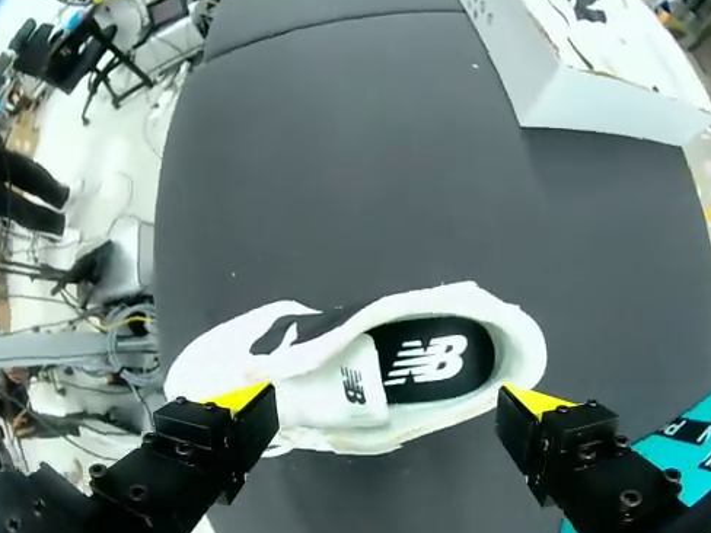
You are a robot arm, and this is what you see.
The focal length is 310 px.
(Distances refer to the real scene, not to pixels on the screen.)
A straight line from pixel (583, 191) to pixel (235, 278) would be 35.0 cm long.
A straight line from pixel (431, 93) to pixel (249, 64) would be 23.3 cm long.
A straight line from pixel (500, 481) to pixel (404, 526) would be 10.4 cm long.
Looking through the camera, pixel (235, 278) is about 27.3 cm away.
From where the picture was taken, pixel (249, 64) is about 31.7 cm away.
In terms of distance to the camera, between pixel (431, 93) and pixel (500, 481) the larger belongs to pixel (431, 93).
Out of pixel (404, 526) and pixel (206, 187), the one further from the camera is pixel (206, 187).
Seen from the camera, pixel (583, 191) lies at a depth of 24.0 cm.
